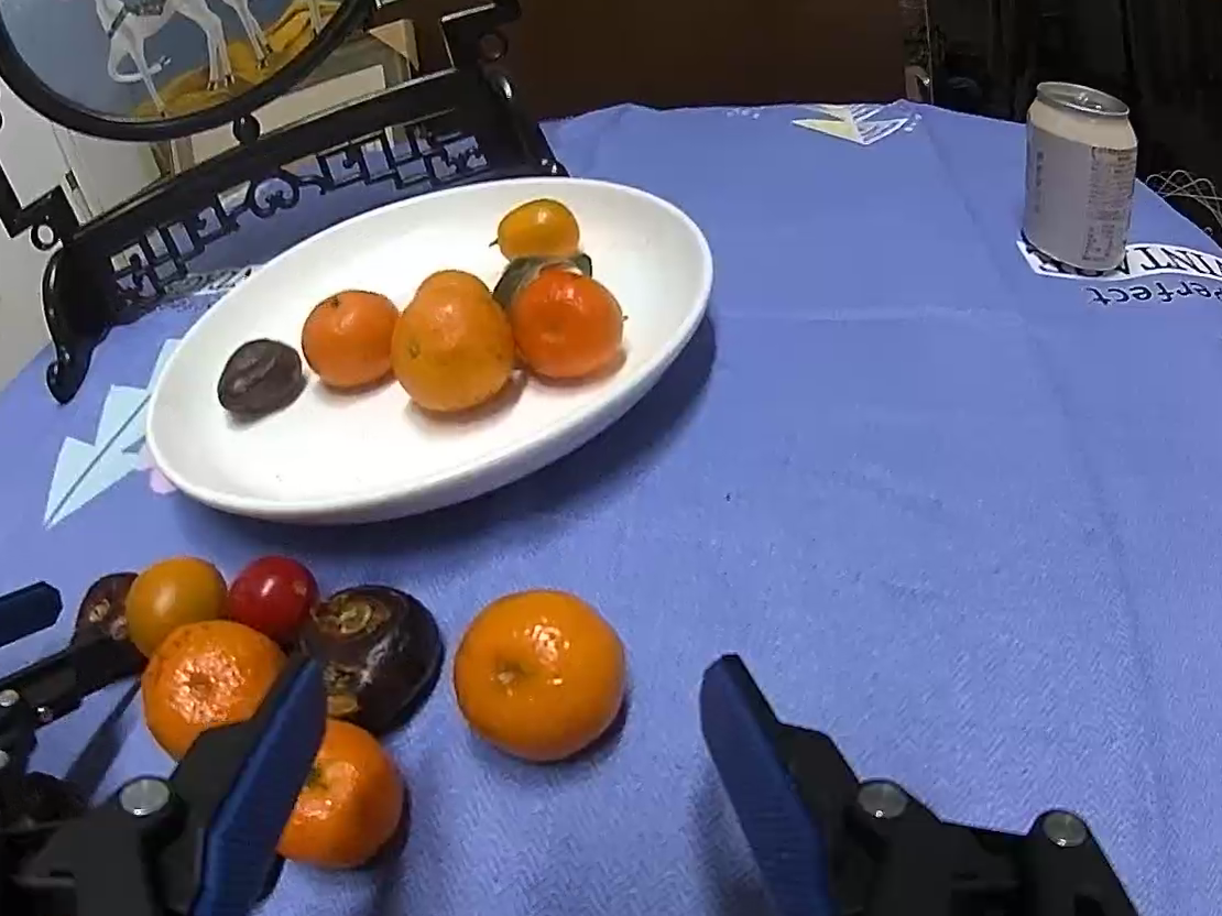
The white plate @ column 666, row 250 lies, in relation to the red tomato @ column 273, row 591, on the right side of it in the image.
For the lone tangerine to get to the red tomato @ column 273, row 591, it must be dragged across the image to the left.
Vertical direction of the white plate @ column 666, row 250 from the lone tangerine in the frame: up
